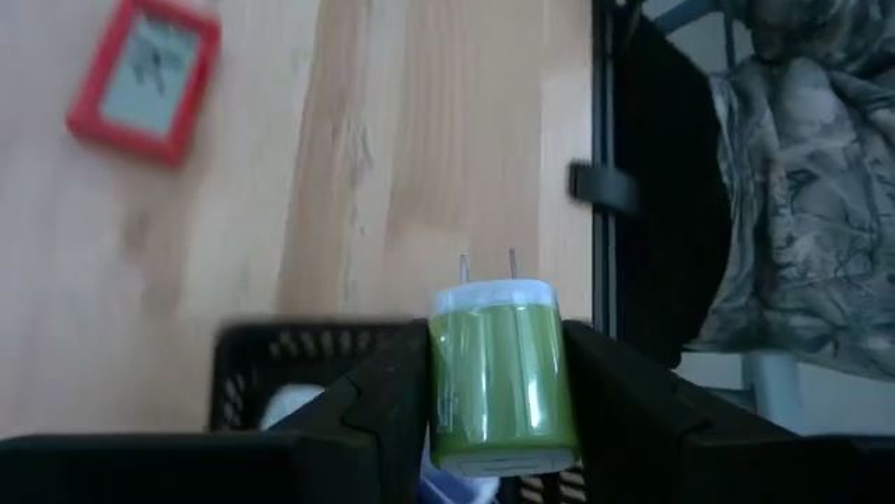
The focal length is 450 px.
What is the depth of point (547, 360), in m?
0.085
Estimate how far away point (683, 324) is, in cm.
55.4
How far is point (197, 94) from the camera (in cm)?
18.3
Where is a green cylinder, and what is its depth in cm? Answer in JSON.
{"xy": [501, 431], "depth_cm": 7.9}
